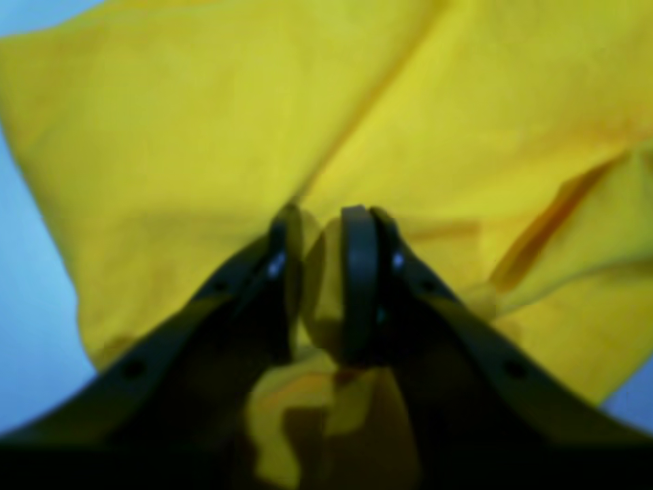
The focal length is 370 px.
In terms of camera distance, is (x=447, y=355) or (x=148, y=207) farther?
(x=148, y=207)

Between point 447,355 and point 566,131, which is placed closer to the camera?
point 447,355

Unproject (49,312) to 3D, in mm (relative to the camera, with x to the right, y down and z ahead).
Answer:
(-88, 22, 117)

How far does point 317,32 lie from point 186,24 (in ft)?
0.138

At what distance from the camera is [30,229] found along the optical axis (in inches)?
4.55

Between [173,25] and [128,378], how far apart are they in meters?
0.110

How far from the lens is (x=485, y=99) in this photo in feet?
0.428

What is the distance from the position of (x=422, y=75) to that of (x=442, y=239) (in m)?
0.058

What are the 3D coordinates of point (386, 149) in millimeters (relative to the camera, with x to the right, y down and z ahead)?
(21, -33, 129)

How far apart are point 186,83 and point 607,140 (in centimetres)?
15.1

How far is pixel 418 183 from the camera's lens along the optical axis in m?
0.130

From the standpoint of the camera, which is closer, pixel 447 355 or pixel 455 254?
pixel 447 355

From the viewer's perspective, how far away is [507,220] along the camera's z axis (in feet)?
0.433

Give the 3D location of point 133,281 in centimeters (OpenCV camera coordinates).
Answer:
(-6.2, 1.2, 11.9)

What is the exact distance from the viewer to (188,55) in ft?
0.394

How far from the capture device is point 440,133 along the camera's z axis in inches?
5.11

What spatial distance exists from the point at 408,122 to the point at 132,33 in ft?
0.310

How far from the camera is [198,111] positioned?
121 mm

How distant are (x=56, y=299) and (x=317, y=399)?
9.0 cm

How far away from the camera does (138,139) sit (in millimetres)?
119

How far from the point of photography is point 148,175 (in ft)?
0.388
